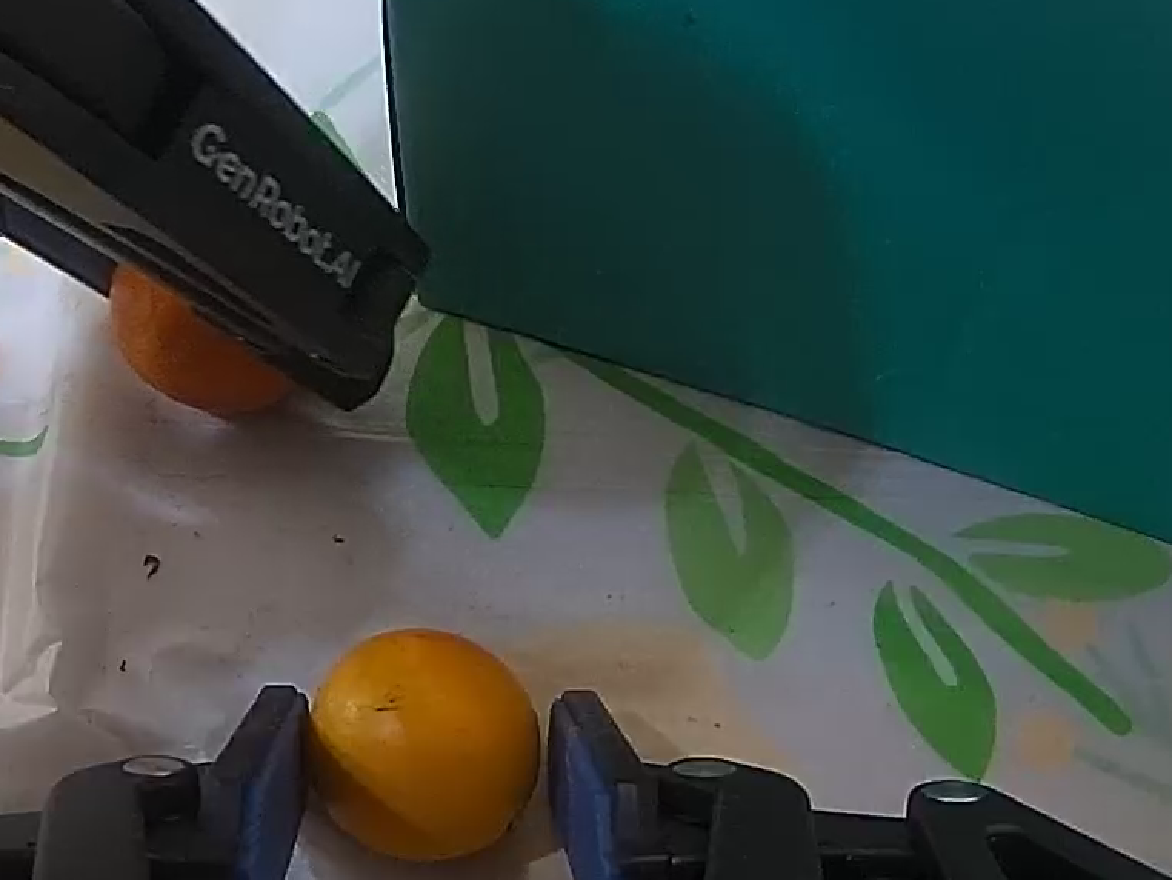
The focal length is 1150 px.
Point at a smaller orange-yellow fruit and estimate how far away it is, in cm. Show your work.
Pixel: (426, 743)
Endpoints: (423, 630), (423, 860)
Size in the image = 860 - 630 = 230 px
Actual size: about 2.7 cm
Distance from the camera = focal length * actual size / size in the image = 1150 * 2.7 / 230 = 13.5 cm
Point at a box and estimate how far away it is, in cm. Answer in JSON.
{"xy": [1154, 140], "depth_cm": 13.0}
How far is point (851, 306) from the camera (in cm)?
17.9
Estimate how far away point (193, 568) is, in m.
0.191
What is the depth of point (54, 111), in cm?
9.1
